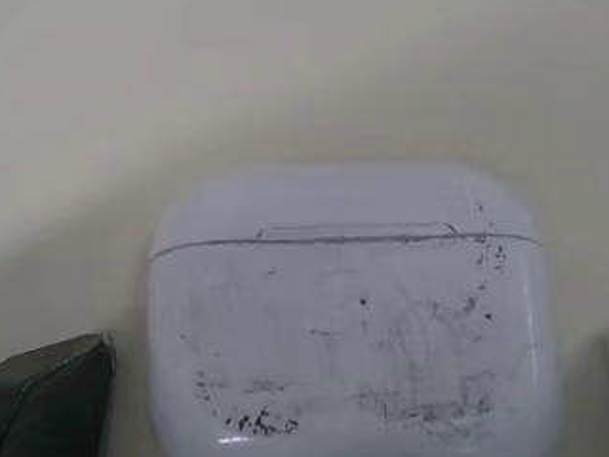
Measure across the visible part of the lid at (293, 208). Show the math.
True size ≈ 4.3 cm
Opposite edges: (168, 215), (516, 198)
Size in the image = √((516 - 168)² + (215 - 198)²) = 348 px
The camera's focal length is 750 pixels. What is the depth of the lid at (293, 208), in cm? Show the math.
Distance from the camera = focal length · true size / size in the image = 750 · 4.3 / 348 = 9.3 cm
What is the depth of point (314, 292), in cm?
8.5
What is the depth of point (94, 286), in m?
0.102
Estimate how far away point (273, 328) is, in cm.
8.4
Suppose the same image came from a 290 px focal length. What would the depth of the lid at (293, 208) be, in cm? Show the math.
Distance from the camera = focal length · true size / size in the image = 290 · 4.3 / 348 = 3.6 cm
